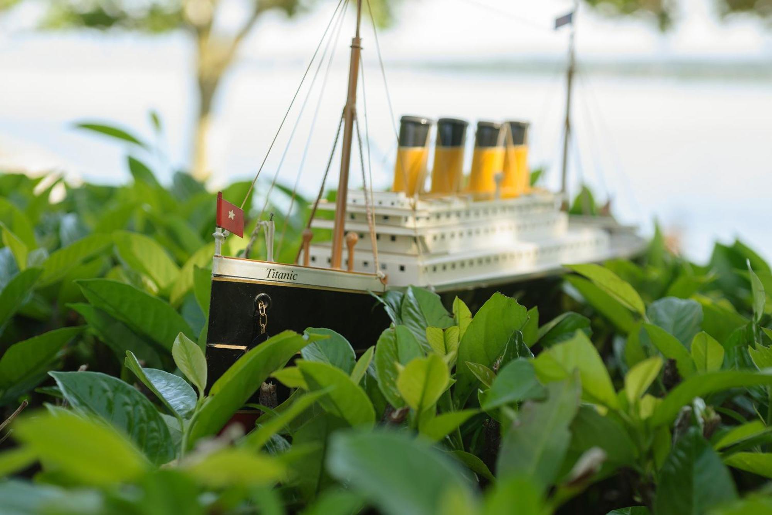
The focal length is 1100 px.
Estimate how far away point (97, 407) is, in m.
0.502
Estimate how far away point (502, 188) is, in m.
0.907
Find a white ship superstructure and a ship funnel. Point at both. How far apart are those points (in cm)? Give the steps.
White ship superstructure: pixel (464, 239), depth ~ 82.0 cm
Ship funnel: pixel (411, 155), depth ~ 81.6 cm
Offset in the image plane ~ 7.4 cm
Depth offset = 82.0 - 81.6 = 0.4 cm
Distance = sqrt(offset in the image plane**2 + depth offset**2) = sqrt(7.4**2 + 0.4**2) = 7.4 cm
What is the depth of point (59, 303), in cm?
67.8
